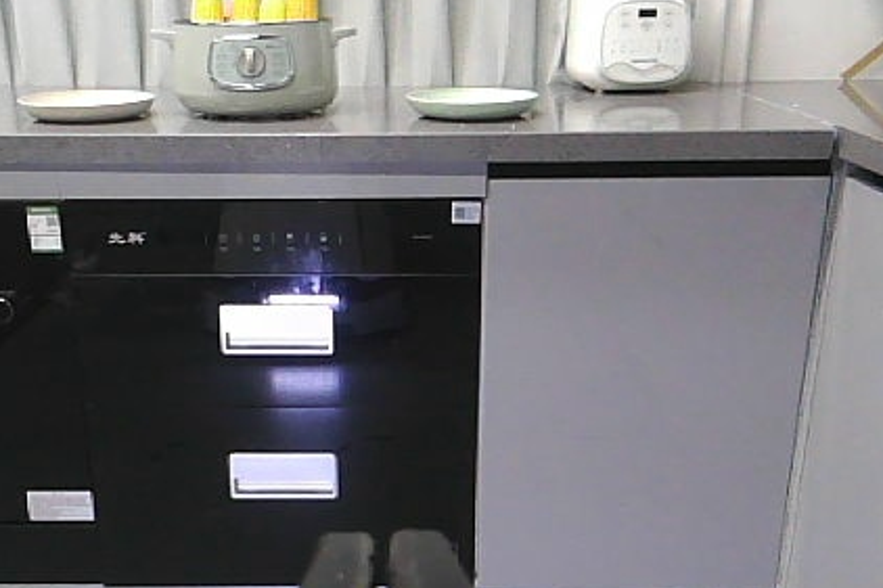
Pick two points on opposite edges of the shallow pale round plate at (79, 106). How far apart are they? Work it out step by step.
True size ≈ 17.4 cm
Endpoints: (26, 109), (151, 103)
Apparent size = √((151 - 26)² + (109 - 103)²) = 125 px
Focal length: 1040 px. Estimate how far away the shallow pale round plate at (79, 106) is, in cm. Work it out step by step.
Distance from the camera = focal length × true size / apparent size = 1040 × 17.4 / 125 = 144.8 cm
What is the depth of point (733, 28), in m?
1.889
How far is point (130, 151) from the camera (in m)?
1.399
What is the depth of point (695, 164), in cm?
140.5
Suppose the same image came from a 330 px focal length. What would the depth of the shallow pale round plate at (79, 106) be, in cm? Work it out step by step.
Distance from the camera = focal length × true size / apparent size = 330 × 17.4 / 125 = 45.9 cm
